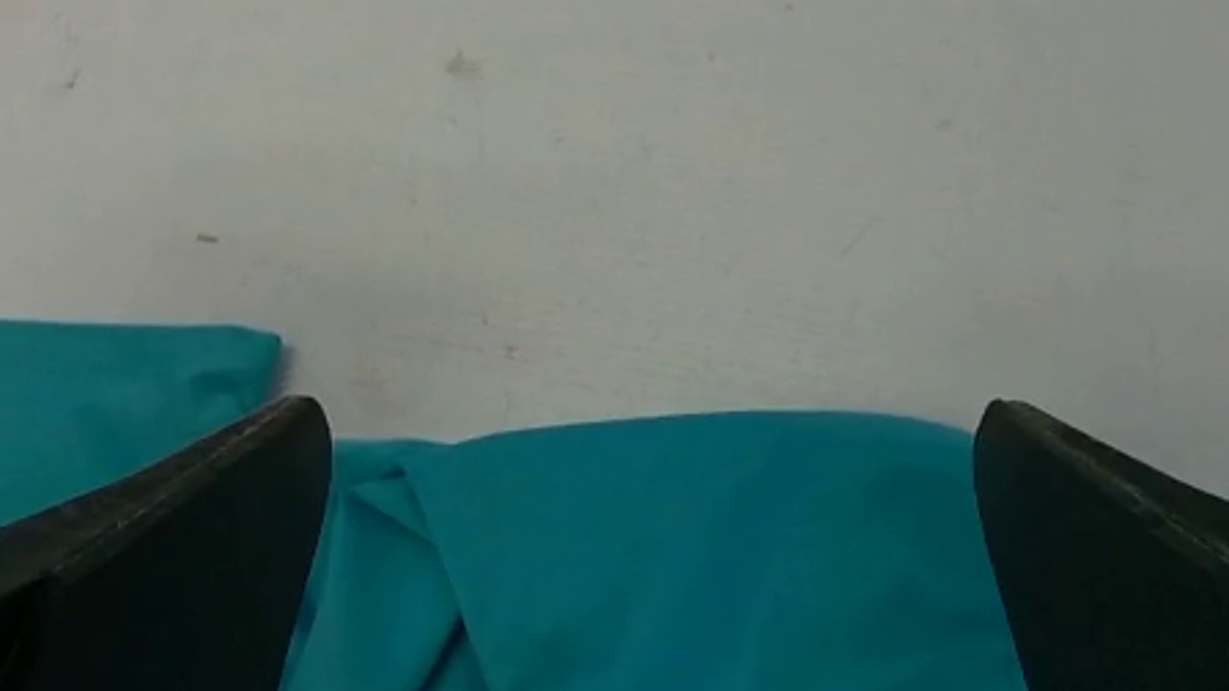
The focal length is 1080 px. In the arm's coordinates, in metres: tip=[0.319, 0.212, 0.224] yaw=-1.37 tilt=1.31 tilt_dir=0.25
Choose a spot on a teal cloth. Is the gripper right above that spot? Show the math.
Teal cloth: pixel (698, 659)
Going straight down, the gripper lands at: (767, 603)
Offset right in the picture ≈ -0.022 m
Offset up in the picture ≈ -0.016 m
Picture right, in the arm's axes = (cos(yaw), sin(yaw)) = (cos(-1.37), sin(-1.37)) = (0.199, -0.980)
Picture up, in the arm's axes = (-sin(yaw), cos(yaw)) = (0.980, 0.199)
Move = offset right × picture right + offset up × picture up = -0.022 × (0.199, -0.980) + (-0.016) × (0.980, 0.199) = (-0.020, 0.018) m
Target = tip + move = (0.319, 0.212) + (-0.020, 0.018) = (0.299, 0.230) m
Distance to move = √((-0.020)² + 0.018²) = 0.027 m
Lined up (within 0.02 m)? 0.027 ≥ 0.02, so no
